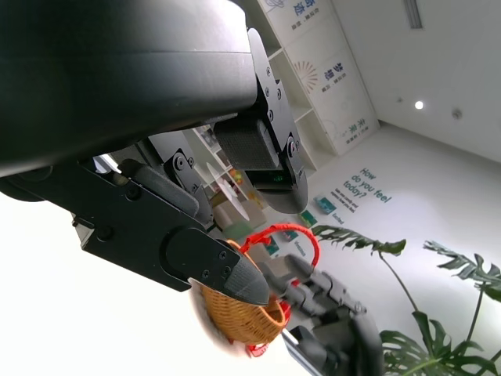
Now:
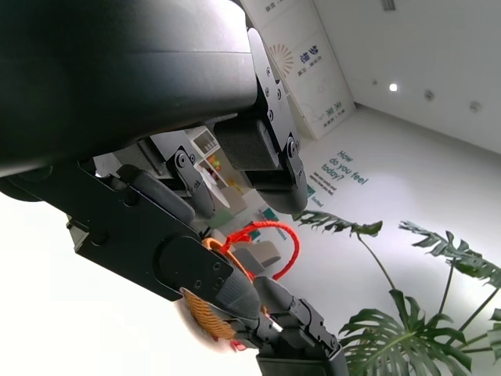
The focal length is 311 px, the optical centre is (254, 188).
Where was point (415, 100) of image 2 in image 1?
[442, 118]
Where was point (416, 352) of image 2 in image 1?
out of view
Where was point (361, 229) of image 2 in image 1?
[383, 247]
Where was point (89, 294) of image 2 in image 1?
[111, 281]
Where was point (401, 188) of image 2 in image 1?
[426, 207]
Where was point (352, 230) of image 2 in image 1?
[374, 248]
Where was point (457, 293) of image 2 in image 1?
[487, 319]
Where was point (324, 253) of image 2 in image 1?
[344, 271]
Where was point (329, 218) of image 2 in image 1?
[349, 235]
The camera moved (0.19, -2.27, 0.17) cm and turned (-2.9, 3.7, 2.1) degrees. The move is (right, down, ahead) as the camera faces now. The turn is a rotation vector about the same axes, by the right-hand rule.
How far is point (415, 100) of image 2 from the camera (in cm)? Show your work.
Match in image 1: (442, 118)
Lens distortion: small
Corrected for the turn = (442, 118) rotated by (2.9, -3.7, -2.1) degrees = (415, 98)
Disparity in y = 98 - 100 = -2 px, too small to triangulate
Estimated depth ~ 309.9 cm
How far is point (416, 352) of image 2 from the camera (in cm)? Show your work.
Match in image 1: out of view, so can't triangulate
Estimated depth ~ 136.1 cm
